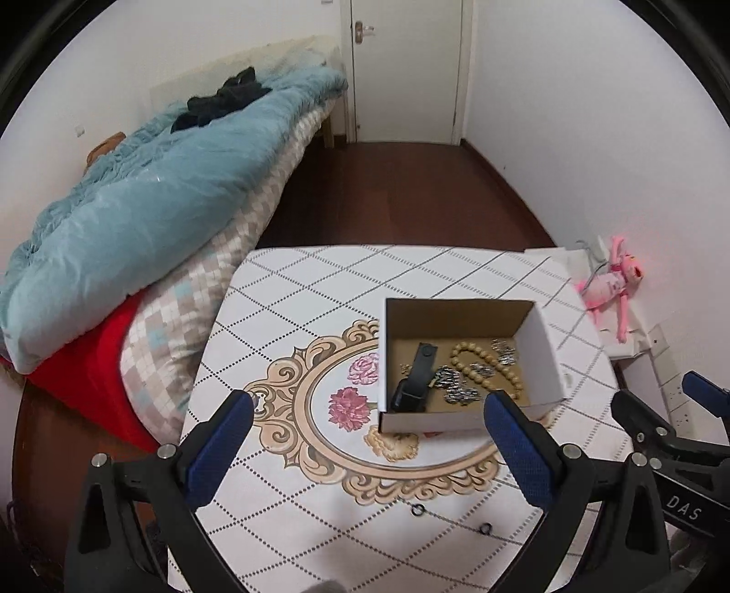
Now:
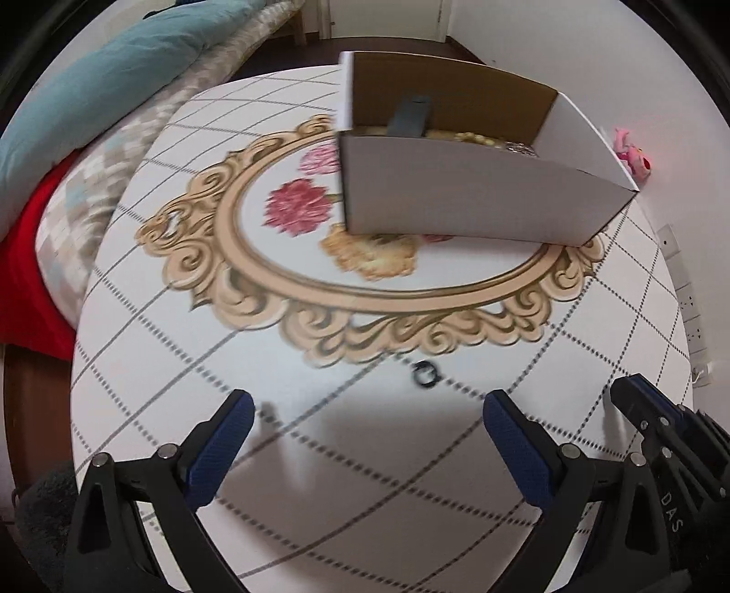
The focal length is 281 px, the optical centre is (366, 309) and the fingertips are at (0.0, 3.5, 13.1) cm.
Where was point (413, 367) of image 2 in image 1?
[411, 506]
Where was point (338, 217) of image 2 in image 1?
[374, 420]
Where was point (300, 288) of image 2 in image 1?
[352, 463]
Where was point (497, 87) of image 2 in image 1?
[486, 310]
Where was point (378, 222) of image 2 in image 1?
[397, 430]
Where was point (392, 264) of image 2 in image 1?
[404, 453]
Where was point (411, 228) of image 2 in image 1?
[416, 431]
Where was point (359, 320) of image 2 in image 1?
[384, 482]
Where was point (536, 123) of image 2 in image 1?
[516, 324]
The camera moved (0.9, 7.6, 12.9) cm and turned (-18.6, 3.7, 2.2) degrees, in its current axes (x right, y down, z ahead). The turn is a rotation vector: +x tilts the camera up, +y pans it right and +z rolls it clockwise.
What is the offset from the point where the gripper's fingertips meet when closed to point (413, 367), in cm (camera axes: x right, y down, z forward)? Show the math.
Same point in image 1: (411, 506)
Lens distortion: too large to triangulate
Estimated depth ≈ 13.4 cm
Right of the camera = (x − centre x) × depth ÷ focal length = (413 − 366) × 13.4 ÷ 281 = 2.2 cm
Down from the camera = (y − centre y) × depth ÷ focal length = (367 − 309) × 13.4 ÷ 281 = 2.8 cm
Offset = (right, down, depth) − fingertips = (2.2, 2.8, 13.4) − (0.0, 3.5, 13.1) = (2.2, -0.7, 0.3) cm
Between the fingers? maybe
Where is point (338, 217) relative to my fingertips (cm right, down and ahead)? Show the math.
Same point in image 1: (374, 420)
Lens distortion: too large to triangulate
Estimated depth ≈ 16.2 cm
Right of the camera ≈ -1.7 cm
Down from the camera ≈ -5.6 cm
Offset = (right, down, depth) − fingertips = (-1.7, -5.6, 16.2) − (0.0, 3.5, 13.1) = (-1.7, -9.1, 3.1) cm
Between the fingers? no
